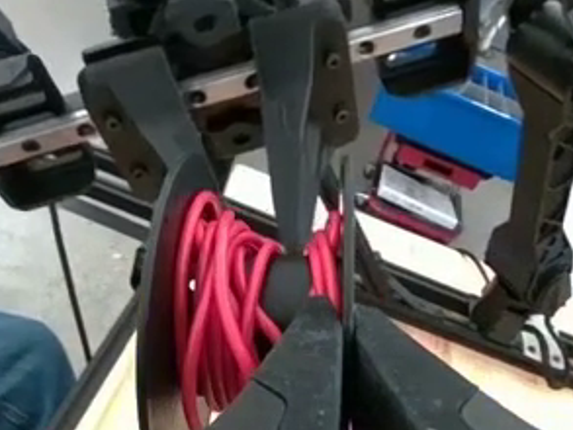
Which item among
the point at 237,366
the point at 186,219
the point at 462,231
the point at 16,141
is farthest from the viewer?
the point at 462,231

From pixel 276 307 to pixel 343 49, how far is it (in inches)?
3.86

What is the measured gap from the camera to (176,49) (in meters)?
0.204

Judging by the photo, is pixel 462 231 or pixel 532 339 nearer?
pixel 532 339

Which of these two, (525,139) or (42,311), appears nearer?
(525,139)

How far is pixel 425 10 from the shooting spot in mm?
213

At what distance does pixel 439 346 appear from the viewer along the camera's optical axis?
69.8 centimetres

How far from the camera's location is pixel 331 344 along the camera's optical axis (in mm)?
87

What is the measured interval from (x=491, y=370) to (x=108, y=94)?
2.011 feet

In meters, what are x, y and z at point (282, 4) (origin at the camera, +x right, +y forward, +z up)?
(-0.001, 0.212, 0.070)

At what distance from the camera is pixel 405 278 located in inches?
29.26

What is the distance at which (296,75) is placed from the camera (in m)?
0.182

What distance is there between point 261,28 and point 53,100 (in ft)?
0.260

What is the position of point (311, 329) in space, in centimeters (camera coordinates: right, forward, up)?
(0.4, 9.3, -1.7)

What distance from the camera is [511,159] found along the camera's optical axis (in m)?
2.014

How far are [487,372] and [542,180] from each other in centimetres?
24.5

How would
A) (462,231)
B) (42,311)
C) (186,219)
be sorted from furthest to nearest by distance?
(462,231), (42,311), (186,219)

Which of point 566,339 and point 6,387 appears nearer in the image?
point 6,387

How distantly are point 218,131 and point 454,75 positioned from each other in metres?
0.089

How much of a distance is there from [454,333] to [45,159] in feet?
1.867

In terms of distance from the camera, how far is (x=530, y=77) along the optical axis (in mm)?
478

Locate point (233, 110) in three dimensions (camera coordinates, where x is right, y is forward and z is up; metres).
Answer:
(-0.018, 0.222, 0.036)

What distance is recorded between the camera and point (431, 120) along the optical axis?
2.036 meters
